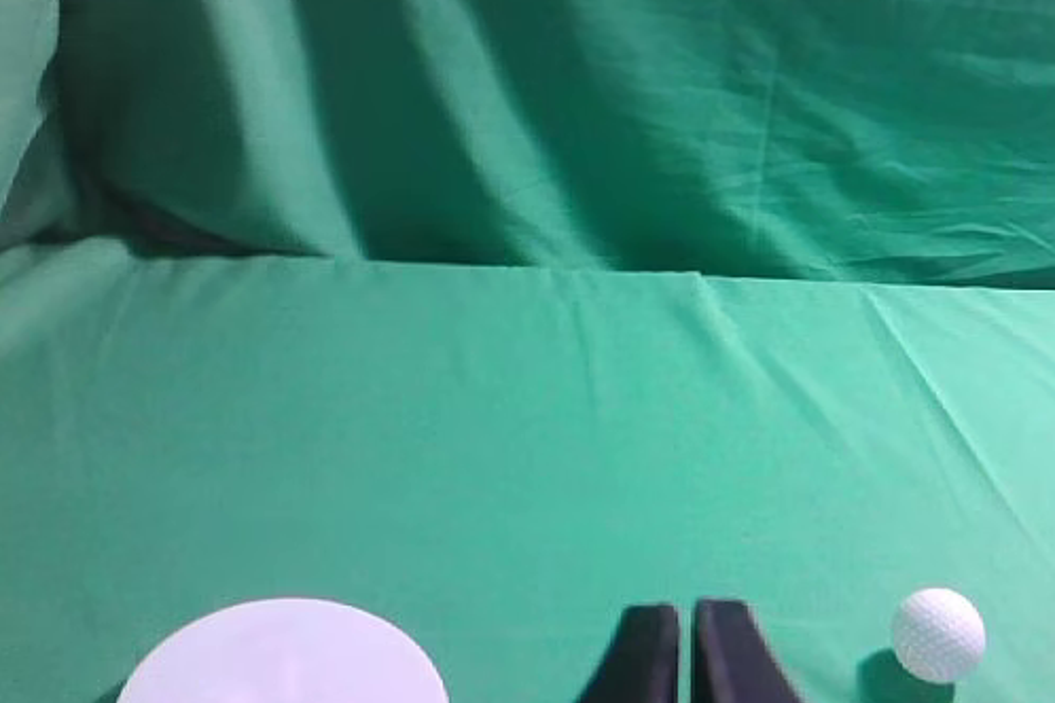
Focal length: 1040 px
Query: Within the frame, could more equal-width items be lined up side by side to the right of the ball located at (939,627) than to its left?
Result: no
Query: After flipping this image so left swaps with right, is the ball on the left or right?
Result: left
